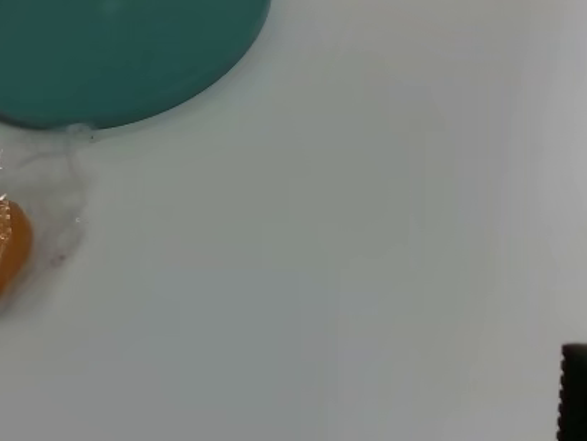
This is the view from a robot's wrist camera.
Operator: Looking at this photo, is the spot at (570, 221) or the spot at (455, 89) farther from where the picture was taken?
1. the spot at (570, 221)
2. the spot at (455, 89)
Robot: 2
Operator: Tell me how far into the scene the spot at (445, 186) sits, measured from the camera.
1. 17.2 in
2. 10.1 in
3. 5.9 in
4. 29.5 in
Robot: 1
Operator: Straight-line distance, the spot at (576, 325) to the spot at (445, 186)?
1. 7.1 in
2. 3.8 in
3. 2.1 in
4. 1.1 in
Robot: 2
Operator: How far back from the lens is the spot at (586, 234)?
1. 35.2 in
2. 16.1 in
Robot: 2
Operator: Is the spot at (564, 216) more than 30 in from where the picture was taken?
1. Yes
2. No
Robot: 2
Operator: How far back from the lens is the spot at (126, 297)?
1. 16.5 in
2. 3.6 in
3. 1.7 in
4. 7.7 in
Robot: 1
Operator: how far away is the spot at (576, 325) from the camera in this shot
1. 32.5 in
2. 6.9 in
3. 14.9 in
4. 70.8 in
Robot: 3
